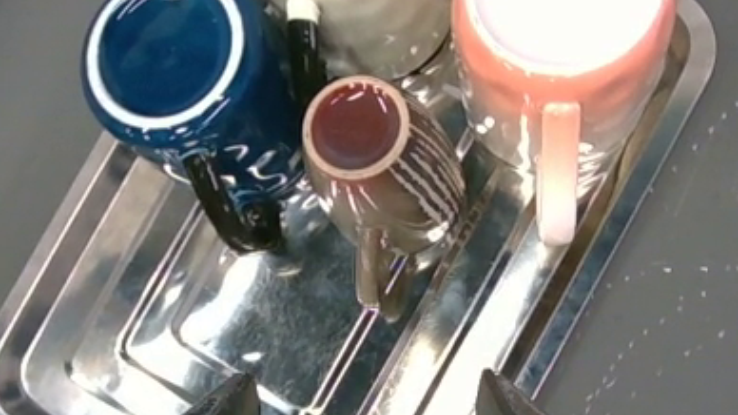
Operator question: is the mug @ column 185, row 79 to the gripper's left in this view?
Yes.

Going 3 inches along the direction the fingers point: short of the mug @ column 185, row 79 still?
Yes.

